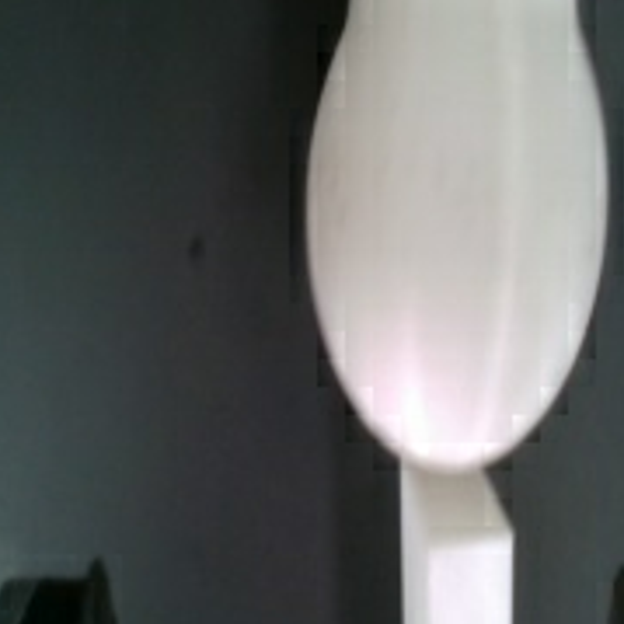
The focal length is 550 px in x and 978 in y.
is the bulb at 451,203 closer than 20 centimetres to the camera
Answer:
yes
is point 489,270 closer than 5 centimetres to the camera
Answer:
no
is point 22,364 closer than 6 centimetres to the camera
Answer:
no
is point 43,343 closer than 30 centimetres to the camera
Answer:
yes
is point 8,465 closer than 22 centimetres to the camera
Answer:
yes
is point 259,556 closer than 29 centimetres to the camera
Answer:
yes
